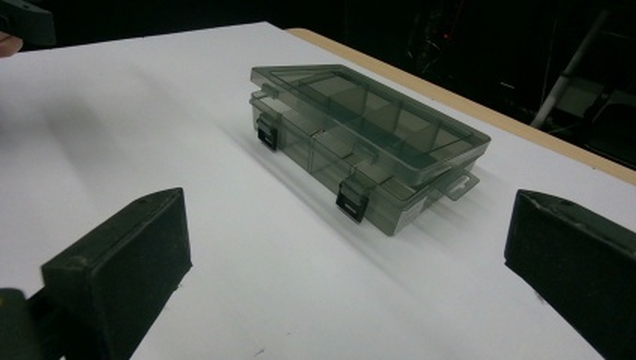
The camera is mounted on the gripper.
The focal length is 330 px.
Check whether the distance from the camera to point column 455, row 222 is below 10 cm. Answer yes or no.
No.
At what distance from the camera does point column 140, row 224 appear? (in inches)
2.6 in.
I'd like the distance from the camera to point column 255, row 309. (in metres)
0.202 m.
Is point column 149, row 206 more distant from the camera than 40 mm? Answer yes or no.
Yes.
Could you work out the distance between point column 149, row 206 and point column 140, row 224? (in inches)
0.4 in.
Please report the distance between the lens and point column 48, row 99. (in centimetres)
36.0 cm.
